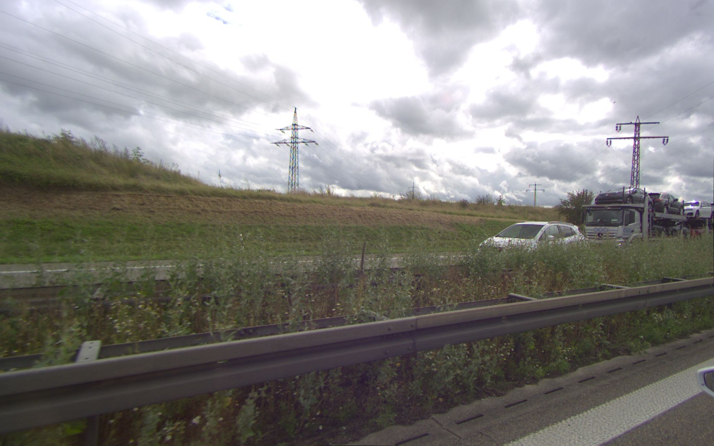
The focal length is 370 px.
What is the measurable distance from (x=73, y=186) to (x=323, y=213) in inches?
492

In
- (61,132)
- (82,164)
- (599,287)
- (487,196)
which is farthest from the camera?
(487,196)

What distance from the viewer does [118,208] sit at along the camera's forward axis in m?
17.1

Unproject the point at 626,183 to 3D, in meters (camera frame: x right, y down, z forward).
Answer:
(37.72, -5.68, 51.72)

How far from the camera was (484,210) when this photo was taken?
32869 millimetres

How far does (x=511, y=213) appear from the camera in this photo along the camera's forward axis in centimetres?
3408

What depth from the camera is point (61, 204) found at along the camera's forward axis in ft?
53.1

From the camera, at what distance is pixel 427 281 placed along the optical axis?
4.92 meters

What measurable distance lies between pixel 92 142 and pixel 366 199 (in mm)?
18261

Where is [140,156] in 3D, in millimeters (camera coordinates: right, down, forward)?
(-15142, -4606, 25302)

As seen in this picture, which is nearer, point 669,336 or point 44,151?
point 669,336

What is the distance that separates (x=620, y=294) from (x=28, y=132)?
28.7 m

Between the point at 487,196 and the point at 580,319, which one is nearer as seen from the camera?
the point at 580,319

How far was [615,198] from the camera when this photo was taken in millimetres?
23188

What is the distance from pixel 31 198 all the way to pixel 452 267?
1899cm

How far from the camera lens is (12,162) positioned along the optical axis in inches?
657

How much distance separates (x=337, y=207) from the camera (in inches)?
931

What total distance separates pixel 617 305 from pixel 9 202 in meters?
21.0

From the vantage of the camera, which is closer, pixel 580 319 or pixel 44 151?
pixel 580 319

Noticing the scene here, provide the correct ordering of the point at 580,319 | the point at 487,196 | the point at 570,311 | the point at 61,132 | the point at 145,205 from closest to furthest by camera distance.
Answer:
the point at 570,311 < the point at 580,319 < the point at 145,205 < the point at 61,132 < the point at 487,196

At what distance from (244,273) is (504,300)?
2.82 meters

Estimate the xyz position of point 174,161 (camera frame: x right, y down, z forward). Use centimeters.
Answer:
(-1351, -453, 2673)

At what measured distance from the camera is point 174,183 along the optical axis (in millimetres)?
20006
